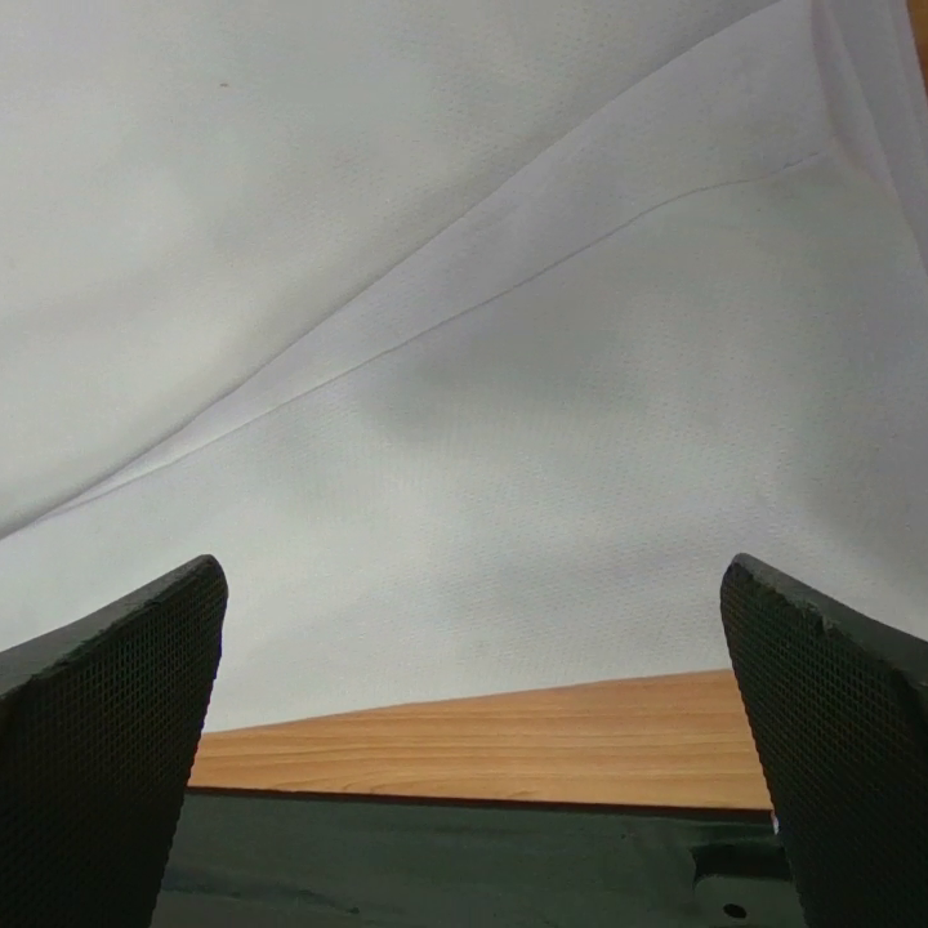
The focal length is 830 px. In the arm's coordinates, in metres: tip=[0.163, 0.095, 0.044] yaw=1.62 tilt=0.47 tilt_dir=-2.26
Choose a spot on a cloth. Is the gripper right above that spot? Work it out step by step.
Cloth: pixel (437, 304)
Where the gripper would land: (544, 448)
Gap right in the image ≈ -0.024 m
Gap up in the image ≈ 0.030 m
Image right, in the arm's axes = (cos(yaw), sin(yaw)) = (cos(1.62), sin(1.62)) = (-0.049, 0.999)
Image up, in the arm's axes = (-sin(yaw), cos(yaw)) = (-0.999, -0.049)
Move = gap right × image right + gap up × image up = -0.024 × (-0.049, 0.999) + 0.030 × (-0.999, -0.049) = (-0.029, -0.025) m
New position = tip + move = (0.163, 0.095) + (-0.029, -0.025) = (0.134, 0.070) m
Length of the move = √((-0.029)² + (-0.025)²) = 0.038 m
Lined up (within 0.02 m)? 0.038 ≥ 0.02, so no
